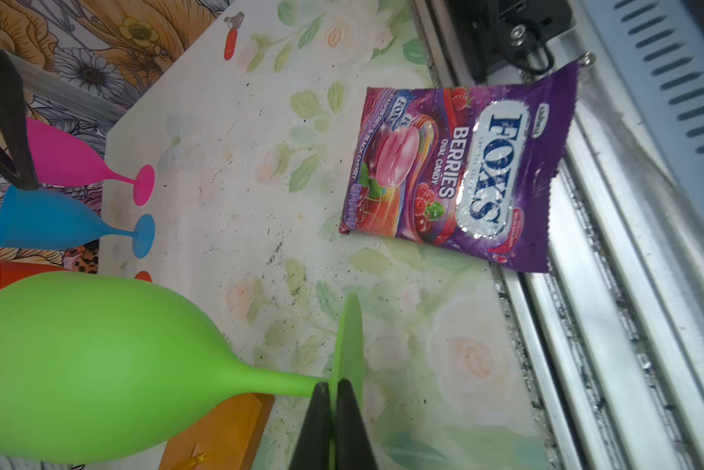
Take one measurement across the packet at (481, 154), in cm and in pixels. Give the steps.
True span ~ 15.5 cm
Edges: (359, 134), (556, 167)
Apparent span = sqrt((556 - 359)**2 + (167 - 134)**2) = 200 px
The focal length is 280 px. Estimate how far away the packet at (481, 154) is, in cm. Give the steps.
Distance = focal length * true span / apparent span = 280 * 15.5 / 200 = 21.7 cm
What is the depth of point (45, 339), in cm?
9.8
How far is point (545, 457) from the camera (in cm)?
18.4
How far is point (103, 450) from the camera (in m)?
0.099
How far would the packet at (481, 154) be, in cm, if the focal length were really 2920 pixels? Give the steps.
Distance = focal length * true span / apparent span = 2920 * 15.5 / 200 = 226.3 cm
